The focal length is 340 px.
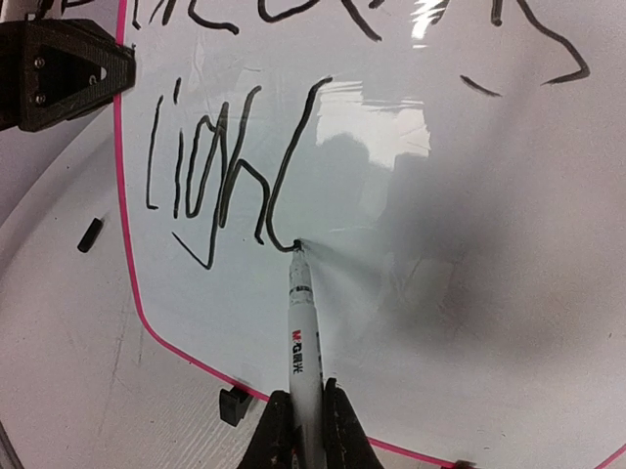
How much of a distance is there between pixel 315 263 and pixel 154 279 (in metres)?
0.115

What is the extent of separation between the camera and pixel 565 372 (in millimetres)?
114

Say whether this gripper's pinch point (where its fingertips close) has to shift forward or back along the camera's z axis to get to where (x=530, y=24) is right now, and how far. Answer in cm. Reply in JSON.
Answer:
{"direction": "back", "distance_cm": 1.9}

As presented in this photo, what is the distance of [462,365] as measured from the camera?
13.5 centimetres

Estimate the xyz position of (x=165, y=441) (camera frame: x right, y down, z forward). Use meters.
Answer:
(-0.114, 0.167, 0.221)

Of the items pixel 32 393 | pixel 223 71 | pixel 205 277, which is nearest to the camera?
pixel 223 71

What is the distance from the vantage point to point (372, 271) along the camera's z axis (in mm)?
134

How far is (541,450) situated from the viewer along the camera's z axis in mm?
135

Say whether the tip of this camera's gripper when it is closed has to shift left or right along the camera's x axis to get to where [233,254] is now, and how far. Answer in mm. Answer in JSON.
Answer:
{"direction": "left", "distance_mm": 38}

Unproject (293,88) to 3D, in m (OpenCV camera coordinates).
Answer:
(-0.005, -0.054, 0.116)

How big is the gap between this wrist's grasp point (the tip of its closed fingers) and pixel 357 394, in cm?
8.6

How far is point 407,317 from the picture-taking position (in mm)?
136

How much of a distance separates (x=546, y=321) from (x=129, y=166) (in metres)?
0.217

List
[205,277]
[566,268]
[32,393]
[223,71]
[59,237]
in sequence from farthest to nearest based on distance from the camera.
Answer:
1. [59,237]
2. [32,393]
3. [205,277]
4. [223,71]
5. [566,268]

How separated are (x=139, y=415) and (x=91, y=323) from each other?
0.109m

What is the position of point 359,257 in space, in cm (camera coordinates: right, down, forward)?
(2.1, 0.9, 13.4)

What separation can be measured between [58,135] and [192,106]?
0.482m

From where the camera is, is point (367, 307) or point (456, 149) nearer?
point (456, 149)

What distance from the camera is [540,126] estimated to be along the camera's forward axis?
8.7cm

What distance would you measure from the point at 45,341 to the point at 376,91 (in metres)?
0.391

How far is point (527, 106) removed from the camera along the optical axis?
8.7cm

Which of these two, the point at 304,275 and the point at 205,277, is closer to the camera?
the point at 304,275

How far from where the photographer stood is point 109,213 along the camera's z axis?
0.348 m

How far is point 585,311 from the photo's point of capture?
0.101 m

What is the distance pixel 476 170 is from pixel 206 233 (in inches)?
4.87

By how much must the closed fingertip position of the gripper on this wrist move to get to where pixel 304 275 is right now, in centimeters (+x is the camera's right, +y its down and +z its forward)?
(-0.3, -3.7, 2.5)
